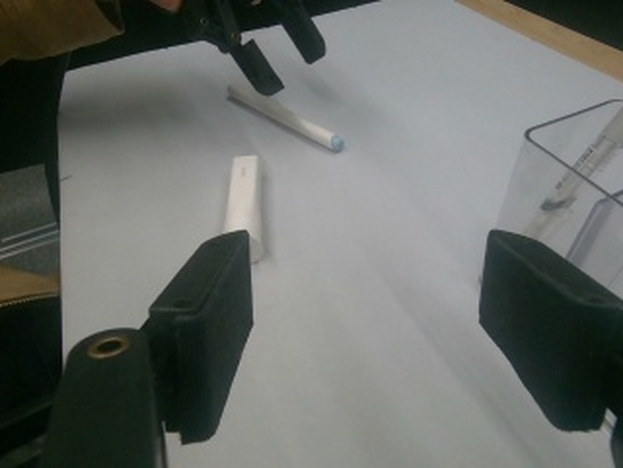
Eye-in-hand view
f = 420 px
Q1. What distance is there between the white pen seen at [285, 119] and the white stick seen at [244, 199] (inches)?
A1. I get 4.6 in.

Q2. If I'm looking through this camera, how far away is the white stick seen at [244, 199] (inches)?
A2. That's 11.0 in.

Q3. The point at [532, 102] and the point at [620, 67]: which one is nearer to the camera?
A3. Looks like the point at [532, 102].

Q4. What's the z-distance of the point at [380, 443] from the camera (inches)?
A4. That's 7.5 in.

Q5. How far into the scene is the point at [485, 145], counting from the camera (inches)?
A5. Close to 13.4 in.

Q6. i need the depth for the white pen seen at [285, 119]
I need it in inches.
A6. Roughly 14.4 in.

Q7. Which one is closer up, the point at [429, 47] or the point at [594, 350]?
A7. I'd say the point at [594, 350].

